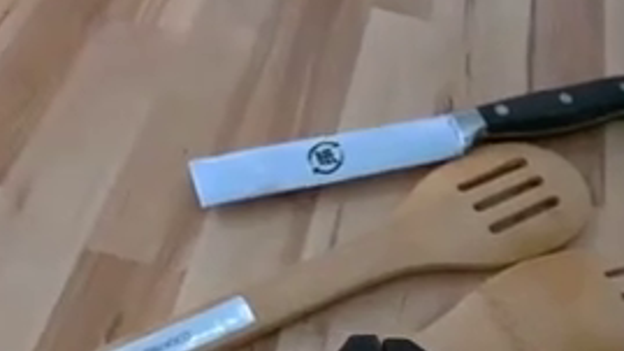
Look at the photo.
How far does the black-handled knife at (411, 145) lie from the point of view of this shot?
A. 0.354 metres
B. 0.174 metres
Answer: A
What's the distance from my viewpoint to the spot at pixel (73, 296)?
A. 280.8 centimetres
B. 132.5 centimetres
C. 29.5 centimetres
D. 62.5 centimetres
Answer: C
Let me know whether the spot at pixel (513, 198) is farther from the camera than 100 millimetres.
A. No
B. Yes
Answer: B
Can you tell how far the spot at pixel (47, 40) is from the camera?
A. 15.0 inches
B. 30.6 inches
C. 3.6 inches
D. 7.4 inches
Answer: A
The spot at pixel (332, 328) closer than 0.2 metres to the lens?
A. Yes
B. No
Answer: B
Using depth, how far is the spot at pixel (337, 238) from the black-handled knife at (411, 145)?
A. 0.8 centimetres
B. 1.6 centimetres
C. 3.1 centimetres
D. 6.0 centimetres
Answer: D
